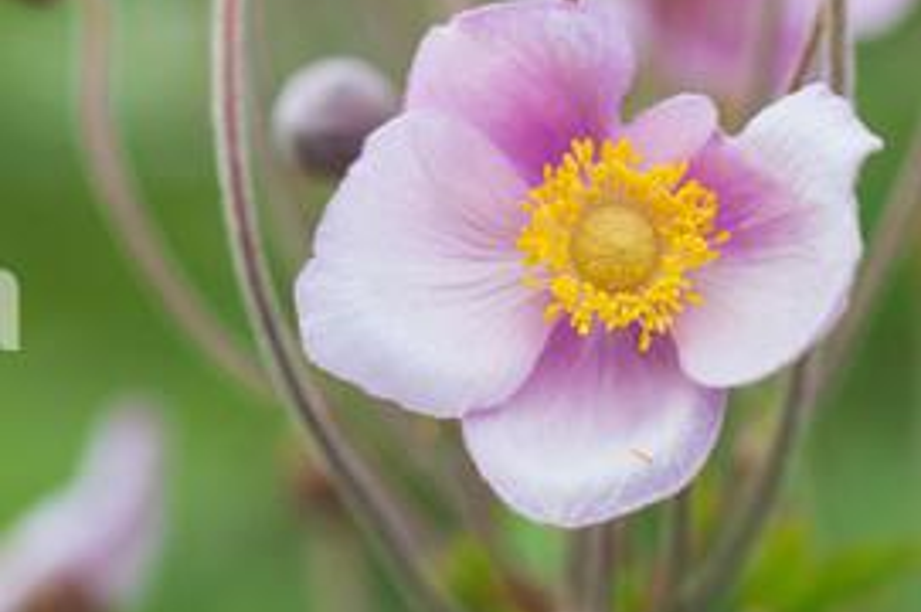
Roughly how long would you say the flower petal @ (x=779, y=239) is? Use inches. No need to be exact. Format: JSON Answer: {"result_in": 1}
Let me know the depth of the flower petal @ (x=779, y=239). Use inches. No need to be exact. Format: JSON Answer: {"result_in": 14}
